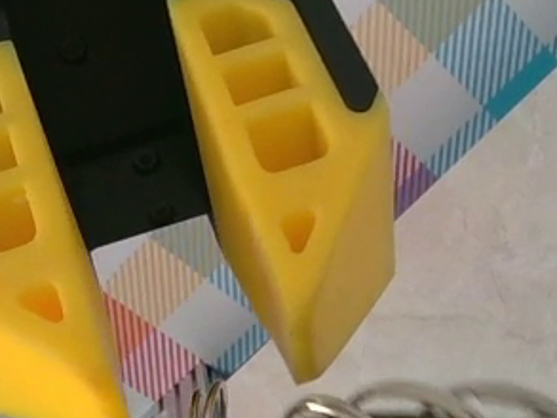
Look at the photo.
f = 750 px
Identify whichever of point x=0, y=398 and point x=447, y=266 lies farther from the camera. point x=447, y=266
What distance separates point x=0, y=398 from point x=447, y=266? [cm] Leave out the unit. 62.6
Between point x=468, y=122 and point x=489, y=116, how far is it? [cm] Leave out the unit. 2.4
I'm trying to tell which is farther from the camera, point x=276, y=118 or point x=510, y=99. point x=510, y=99
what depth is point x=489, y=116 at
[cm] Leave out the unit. 84.6
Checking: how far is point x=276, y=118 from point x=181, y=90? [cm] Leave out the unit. 5.0
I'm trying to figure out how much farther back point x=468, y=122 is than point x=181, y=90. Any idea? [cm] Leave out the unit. 68.7
